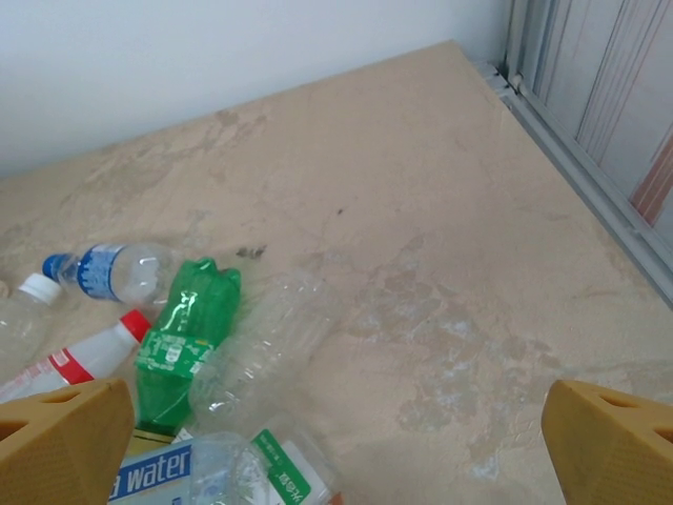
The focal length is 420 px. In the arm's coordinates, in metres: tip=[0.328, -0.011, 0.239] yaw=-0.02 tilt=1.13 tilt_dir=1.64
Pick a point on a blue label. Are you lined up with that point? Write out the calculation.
Blue label: at (153, 470)
Where the gripper would land if lowered straight down: below the image
Error right in the image ≈ -0.126 m
Error up in the image ≈ 0.009 m
Image right, in the arm's axes = (cos(yaw), sin(yaw)) = (cos(-0.02), sin(-0.02)) = (1.000, -0.020)
Image up, in the arm's axes = (-sin(yaw), cos(yaw)) = (0.020, 1.000)
Move = error right × image right + error up × image up = -0.126 × (1.000, -0.020) + 0.009 × (0.020, 1.000) = (-0.126, 0.012) m
Goal = tip + move = (0.328, -0.011) + (-0.126, 0.012) = (0.202, 0.001) m
Distance to move = √((-0.126)² + 0.012²) = 0.127 m
Lined up (within 0.02 m)? 0.127 ≥ 0.02, so no
